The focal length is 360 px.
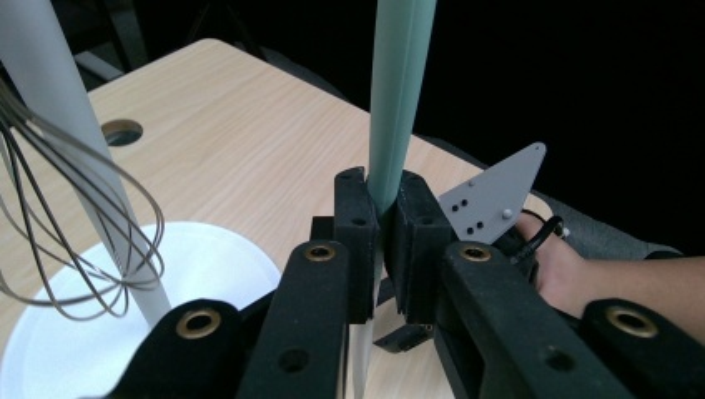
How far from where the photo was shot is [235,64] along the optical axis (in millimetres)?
561

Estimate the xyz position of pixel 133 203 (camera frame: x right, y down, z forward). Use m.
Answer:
(-0.223, 0.005, 0.369)

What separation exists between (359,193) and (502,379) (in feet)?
0.189

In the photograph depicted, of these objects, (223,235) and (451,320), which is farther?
(223,235)

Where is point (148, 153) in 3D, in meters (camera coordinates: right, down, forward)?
(-0.233, -0.052, 0.413)

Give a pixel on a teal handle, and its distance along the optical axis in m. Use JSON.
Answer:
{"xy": [398, 92], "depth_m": 0.075}

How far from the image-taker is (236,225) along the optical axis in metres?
0.378

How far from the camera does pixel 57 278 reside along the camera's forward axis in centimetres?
29.5

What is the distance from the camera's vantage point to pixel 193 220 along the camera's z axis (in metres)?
0.371

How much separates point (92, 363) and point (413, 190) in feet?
0.961

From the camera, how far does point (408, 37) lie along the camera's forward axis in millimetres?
67

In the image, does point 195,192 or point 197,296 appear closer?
point 197,296

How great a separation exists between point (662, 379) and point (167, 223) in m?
0.383

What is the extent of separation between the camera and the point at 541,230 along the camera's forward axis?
0.251 meters

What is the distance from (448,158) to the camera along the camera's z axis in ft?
1.719

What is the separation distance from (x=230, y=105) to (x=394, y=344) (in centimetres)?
38.1

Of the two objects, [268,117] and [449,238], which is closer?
[449,238]

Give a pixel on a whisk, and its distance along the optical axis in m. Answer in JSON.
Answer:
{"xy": [75, 231], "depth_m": 0.336}

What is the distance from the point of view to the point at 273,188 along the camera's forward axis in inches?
16.50
